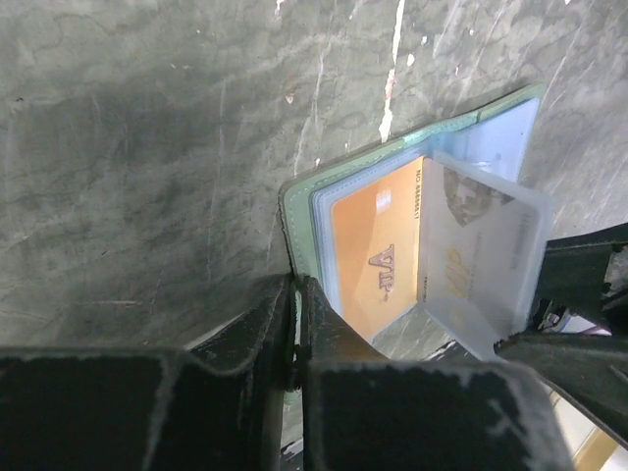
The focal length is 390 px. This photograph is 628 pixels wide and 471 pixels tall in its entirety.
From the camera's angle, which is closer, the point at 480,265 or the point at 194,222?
the point at 194,222

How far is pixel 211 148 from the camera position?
0.362ft

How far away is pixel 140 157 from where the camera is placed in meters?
0.10

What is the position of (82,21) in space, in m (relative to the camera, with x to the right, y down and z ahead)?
(-0.049, -0.046, 0.081)

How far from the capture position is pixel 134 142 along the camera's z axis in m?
0.10

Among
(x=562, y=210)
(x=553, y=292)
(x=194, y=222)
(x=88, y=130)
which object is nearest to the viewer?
(x=88, y=130)

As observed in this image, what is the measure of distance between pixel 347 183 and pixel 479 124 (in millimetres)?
79

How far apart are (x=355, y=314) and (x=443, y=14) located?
128 mm

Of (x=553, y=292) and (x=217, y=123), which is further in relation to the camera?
(x=553, y=292)

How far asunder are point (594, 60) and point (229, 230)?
24.9 cm

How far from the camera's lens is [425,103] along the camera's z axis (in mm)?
157

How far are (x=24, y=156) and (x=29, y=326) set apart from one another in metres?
0.05

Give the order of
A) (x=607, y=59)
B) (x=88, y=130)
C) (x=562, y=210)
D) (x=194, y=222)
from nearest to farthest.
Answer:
(x=88, y=130) < (x=194, y=222) < (x=607, y=59) < (x=562, y=210)

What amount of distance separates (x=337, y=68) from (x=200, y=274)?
3.18 inches

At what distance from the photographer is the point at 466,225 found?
0.494 ft

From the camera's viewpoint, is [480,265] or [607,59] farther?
[607,59]

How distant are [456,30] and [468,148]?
0.05m

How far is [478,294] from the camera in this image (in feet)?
0.53

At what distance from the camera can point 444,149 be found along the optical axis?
6.59 inches

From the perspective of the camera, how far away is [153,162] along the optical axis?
10.2 centimetres

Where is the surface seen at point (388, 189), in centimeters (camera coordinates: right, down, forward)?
(3.0, -1.9, 15.6)

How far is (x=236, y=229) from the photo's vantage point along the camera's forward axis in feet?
0.42

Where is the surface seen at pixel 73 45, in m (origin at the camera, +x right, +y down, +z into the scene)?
(-0.051, -0.041, 0.081)
